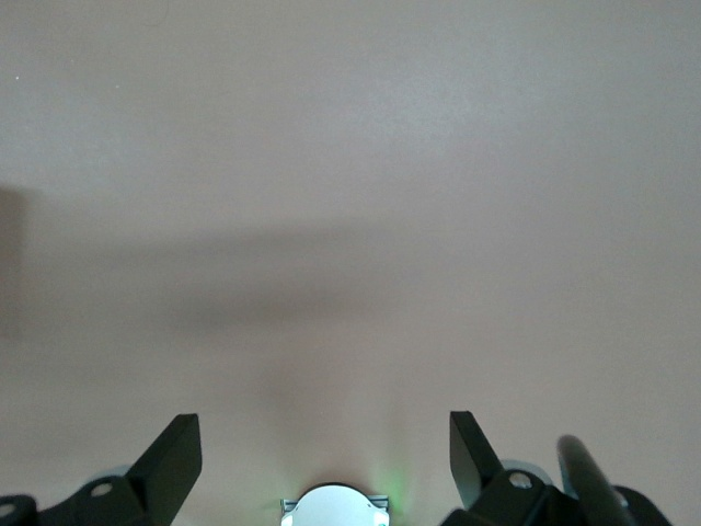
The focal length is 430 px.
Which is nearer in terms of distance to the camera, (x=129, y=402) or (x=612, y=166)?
(x=612, y=166)

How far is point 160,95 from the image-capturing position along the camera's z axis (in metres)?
0.580

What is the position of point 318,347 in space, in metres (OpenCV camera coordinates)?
(-0.055, 0.130, 0.664)

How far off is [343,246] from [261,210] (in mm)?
129

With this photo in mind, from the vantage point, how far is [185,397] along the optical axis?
2.270 ft

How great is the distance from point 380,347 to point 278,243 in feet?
0.736

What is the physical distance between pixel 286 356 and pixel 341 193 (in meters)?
0.270

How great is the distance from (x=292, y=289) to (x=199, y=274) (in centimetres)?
14.3

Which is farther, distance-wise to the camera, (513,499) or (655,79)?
(655,79)

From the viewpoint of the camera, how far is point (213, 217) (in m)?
0.619

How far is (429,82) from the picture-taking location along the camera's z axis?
0.567 meters

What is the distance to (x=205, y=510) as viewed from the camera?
2.451 feet

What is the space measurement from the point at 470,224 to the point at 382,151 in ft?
0.535

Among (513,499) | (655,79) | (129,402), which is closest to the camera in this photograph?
(513,499)

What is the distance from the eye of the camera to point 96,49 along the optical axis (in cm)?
56.8

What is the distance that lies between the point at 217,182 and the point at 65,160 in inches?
8.74

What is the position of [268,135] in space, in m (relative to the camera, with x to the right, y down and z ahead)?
(-0.118, -0.180, 0.589)

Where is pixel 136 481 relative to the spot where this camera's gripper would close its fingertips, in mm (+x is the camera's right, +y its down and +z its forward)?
(-48, -1, -50)

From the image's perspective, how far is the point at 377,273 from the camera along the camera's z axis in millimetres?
633

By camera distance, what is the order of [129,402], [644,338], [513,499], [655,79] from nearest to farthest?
1. [513,499]
2. [655,79]
3. [644,338]
4. [129,402]

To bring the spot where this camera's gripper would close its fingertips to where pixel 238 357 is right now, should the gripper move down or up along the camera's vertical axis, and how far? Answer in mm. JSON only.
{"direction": "down", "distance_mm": 88}

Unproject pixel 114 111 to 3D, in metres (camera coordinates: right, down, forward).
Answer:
(-0.333, -0.214, 0.586)

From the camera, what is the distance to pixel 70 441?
2.358 ft

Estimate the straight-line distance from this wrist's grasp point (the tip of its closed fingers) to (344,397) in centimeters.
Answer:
54.3

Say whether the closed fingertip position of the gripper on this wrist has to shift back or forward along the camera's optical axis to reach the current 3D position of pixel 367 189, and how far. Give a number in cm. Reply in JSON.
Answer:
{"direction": "forward", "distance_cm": 44.0}

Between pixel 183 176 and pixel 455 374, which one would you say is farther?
pixel 455 374

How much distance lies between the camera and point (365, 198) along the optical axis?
607 mm
